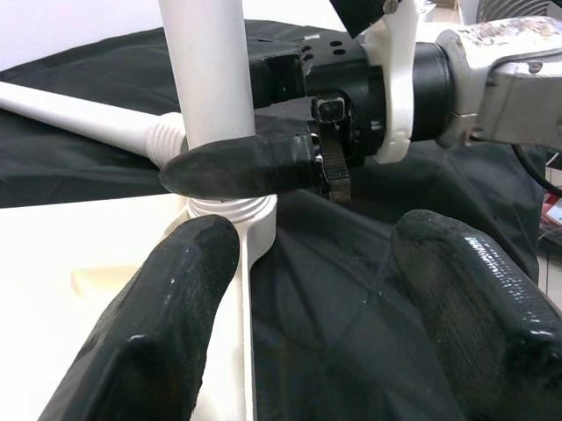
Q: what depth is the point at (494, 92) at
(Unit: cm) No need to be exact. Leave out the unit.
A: 15
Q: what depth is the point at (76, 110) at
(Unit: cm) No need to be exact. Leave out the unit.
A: 32
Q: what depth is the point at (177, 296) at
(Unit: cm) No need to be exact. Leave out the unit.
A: 6
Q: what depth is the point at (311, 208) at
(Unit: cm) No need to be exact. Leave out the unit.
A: 25
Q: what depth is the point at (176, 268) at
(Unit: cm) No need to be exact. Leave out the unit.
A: 7
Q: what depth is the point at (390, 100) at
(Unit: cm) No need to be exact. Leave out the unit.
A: 15
